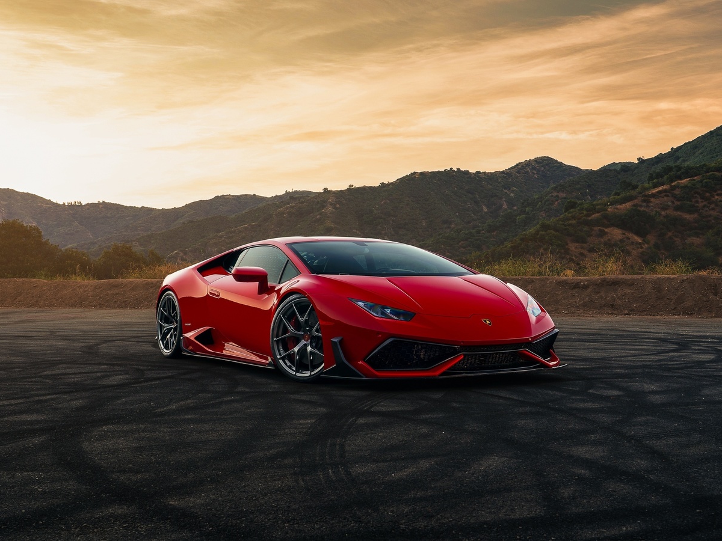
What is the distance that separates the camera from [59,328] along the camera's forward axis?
1278 cm

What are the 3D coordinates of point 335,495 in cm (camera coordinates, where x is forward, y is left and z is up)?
(349, 11, -101)

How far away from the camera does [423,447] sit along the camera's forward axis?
14.3 ft

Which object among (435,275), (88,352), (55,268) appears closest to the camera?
(435,275)

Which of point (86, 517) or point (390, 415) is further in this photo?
point (390, 415)

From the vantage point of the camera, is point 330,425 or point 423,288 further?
point 423,288

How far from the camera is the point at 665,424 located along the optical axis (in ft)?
16.2

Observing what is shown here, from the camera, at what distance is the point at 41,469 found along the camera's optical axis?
397 cm

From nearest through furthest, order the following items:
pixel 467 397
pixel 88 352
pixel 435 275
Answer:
pixel 467 397 → pixel 435 275 → pixel 88 352

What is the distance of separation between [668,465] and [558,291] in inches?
521

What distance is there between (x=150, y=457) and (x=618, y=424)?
2863 millimetres

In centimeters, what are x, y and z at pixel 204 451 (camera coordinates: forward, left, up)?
(435, 87, -101)

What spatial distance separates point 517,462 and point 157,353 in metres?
5.88

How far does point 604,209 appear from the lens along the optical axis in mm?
52208

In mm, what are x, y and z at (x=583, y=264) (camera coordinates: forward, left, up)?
(19814, -5626, 144)

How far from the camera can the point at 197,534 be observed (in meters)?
3.00

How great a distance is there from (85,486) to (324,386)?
300 centimetres

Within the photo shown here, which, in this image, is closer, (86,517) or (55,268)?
(86,517)

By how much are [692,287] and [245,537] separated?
14.7m

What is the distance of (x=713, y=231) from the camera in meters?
46.6

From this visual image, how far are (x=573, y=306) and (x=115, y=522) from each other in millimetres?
14012

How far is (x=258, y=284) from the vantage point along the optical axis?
7348mm

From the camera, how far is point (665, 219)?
49.3 m
